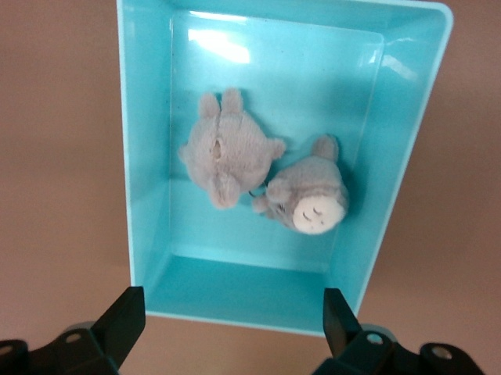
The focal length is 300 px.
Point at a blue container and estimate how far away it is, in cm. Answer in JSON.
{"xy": [345, 69], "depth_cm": 32.1}
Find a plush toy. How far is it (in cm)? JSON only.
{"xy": [228, 154], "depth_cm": 29.1}
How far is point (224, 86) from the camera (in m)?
0.332
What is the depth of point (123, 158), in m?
0.370
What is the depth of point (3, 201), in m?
0.398
